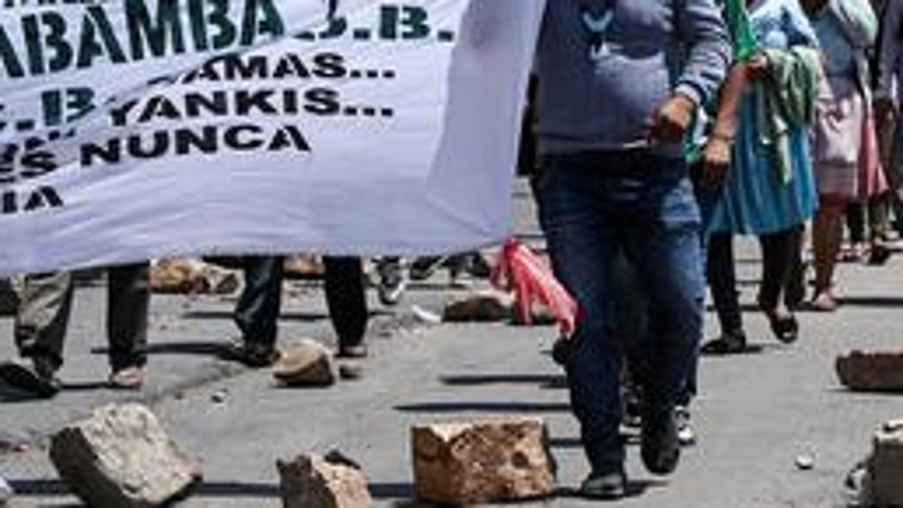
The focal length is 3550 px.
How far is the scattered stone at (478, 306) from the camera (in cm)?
1693.8
